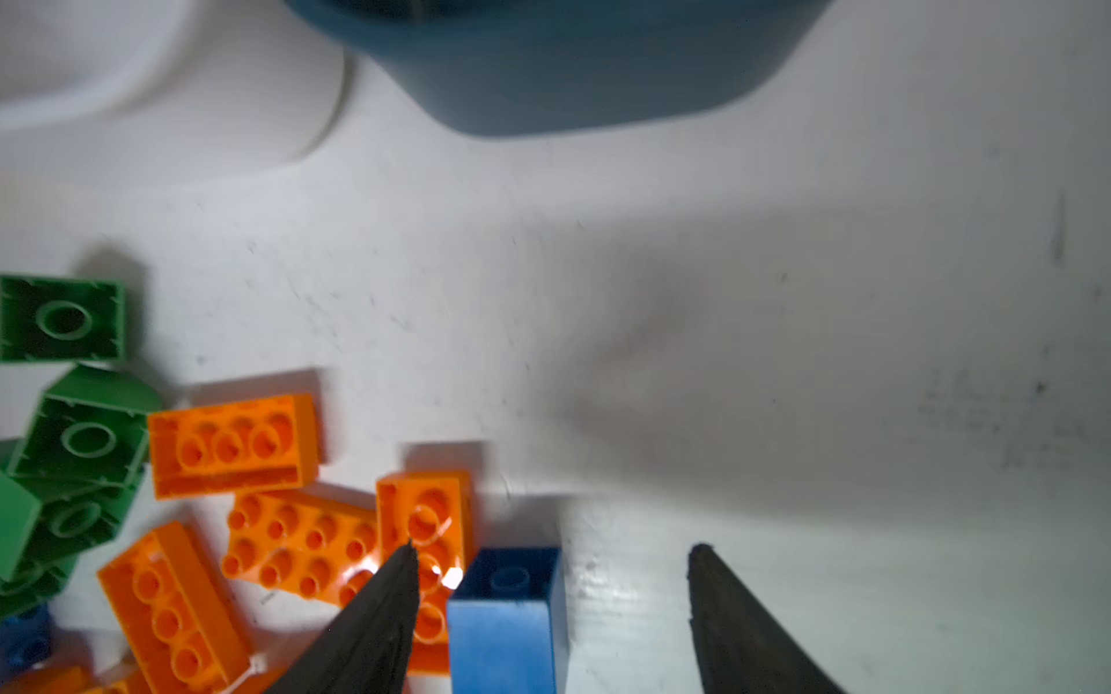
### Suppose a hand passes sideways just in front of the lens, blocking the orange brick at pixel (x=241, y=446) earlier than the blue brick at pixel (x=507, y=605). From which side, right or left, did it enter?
left

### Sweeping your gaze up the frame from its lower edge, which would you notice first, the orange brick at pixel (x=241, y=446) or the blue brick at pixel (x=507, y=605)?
the blue brick

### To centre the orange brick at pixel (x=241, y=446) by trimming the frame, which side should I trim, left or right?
right

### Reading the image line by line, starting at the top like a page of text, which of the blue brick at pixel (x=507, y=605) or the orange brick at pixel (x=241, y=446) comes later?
the blue brick

